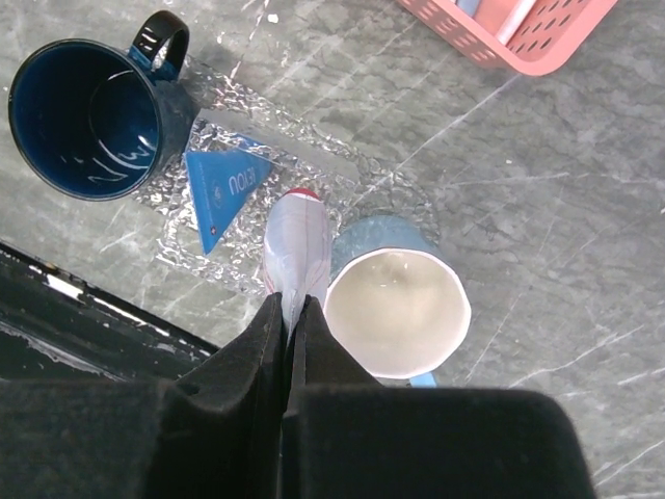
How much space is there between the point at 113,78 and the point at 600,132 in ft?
1.165

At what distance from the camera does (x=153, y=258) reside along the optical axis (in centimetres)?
36.6

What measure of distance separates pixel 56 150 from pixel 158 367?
20.8 centimetres

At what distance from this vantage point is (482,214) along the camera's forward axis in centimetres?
35.8

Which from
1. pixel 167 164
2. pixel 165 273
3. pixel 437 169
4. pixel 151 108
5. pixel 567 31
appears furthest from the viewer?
pixel 165 273

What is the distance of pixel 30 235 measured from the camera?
0.359 metres

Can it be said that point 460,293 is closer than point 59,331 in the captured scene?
Yes

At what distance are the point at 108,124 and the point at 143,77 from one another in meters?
0.099

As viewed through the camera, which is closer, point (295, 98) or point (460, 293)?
point (460, 293)

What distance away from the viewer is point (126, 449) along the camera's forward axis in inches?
1.19

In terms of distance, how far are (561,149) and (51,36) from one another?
0.385 m

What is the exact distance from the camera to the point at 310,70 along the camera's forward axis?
32.5 centimetres

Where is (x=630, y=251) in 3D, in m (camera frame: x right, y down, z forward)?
(0.237, 0.001, 0.369)

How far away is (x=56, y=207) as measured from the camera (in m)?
0.352

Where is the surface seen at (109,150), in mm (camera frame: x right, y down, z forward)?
(-165, -73, 323)

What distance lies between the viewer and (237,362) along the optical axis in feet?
0.290

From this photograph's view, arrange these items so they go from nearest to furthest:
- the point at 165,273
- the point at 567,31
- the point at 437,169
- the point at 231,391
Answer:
the point at 231,391 → the point at 567,31 → the point at 437,169 → the point at 165,273

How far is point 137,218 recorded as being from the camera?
35.6cm

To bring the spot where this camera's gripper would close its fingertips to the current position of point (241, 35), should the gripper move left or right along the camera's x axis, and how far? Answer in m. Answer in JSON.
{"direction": "left", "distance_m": 0.052}

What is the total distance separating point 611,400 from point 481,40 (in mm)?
340

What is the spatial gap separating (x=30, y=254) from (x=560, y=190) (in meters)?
0.431

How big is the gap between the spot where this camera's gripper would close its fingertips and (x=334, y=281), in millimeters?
100

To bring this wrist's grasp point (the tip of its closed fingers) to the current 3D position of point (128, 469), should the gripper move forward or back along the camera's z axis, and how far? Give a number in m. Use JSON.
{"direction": "back", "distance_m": 0.119}

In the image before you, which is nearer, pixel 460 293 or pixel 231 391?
pixel 231 391

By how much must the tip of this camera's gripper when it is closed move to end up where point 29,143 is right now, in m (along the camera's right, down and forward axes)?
(-0.165, -0.080, 0.105)

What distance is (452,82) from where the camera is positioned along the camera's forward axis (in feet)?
1.078

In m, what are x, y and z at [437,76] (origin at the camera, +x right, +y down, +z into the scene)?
(0.075, -0.125, 0.327)
